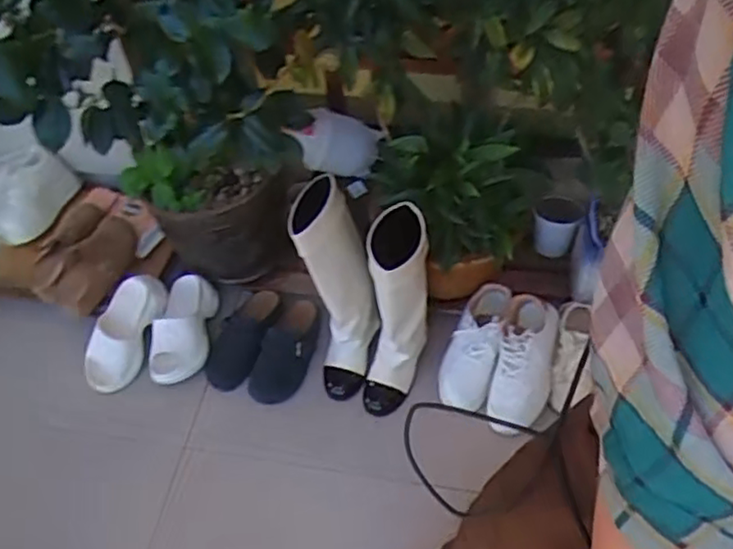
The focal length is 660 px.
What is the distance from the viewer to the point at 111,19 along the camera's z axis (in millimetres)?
1037

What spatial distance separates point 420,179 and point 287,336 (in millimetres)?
426

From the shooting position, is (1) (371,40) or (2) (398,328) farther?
(2) (398,328)

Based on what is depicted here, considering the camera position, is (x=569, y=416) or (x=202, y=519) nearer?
(x=569, y=416)

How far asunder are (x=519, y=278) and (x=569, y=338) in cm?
20.6

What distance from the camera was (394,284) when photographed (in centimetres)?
107.0

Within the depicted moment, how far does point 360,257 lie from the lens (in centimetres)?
118.6

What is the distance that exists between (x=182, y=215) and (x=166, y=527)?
57.1cm

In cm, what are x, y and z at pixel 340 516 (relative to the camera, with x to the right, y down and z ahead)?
(-4.8, 45.5, 123.4)

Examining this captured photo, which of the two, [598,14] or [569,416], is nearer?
[569,416]

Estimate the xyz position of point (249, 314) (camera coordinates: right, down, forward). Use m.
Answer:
(-0.248, 0.084, 1.396)

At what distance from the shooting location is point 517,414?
1.272 m

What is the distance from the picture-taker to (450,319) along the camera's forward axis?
139.2 centimetres

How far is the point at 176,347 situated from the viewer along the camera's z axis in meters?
1.353

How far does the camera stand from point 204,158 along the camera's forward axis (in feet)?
3.249

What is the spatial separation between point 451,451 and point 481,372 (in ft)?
0.549

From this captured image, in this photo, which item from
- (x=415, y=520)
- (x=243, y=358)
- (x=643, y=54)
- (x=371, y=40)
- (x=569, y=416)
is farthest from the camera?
(x=243, y=358)

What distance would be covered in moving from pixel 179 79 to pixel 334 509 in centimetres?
81.0

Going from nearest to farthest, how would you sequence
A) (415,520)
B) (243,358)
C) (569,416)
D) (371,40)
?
(569,416)
(371,40)
(415,520)
(243,358)

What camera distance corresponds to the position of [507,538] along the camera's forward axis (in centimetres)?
56.3

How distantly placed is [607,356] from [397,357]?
1012 mm

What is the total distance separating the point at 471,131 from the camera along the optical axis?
1.144 m

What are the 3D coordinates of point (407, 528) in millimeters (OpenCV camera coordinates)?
(76, 478, 1235)
